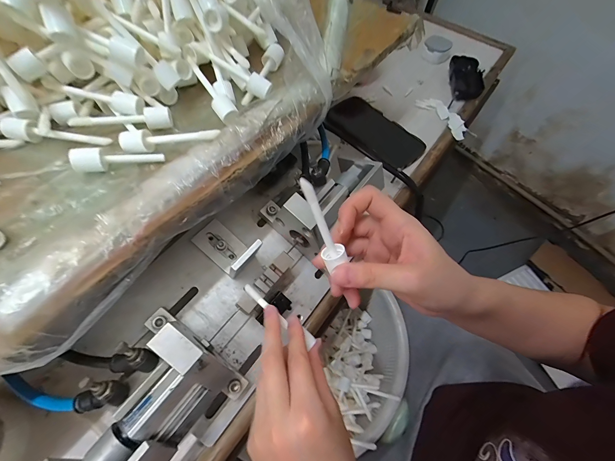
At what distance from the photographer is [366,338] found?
0.561 meters

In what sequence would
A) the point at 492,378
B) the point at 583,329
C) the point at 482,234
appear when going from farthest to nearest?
1. the point at 482,234
2. the point at 492,378
3. the point at 583,329

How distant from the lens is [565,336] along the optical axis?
24.6 cm

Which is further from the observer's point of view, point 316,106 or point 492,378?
point 492,378

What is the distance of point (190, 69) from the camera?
27.1 cm

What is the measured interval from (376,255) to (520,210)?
1421mm

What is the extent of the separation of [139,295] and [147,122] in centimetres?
16.1

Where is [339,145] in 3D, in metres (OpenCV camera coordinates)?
(0.054, -0.141, 0.463)

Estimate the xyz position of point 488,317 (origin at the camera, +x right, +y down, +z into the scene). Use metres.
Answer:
(0.152, 0.073, 0.233)

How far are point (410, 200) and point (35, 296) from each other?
0.409 meters

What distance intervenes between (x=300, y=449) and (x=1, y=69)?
0.352m

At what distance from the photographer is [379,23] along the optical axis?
34.9 centimetres

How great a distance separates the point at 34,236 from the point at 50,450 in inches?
8.53

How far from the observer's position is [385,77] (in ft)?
1.823

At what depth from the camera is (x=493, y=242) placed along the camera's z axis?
1350 mm

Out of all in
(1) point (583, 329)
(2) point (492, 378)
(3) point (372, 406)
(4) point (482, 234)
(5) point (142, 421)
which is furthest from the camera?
(4) point (482, 234)

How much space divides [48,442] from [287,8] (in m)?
0.460

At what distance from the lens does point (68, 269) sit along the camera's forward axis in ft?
0.550

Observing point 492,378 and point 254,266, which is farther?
point 492,378

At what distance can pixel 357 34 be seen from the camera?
13.14 inches

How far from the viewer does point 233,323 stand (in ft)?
0.941

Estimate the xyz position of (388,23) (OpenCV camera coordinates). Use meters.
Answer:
(0.102, -0.260, 0.348)
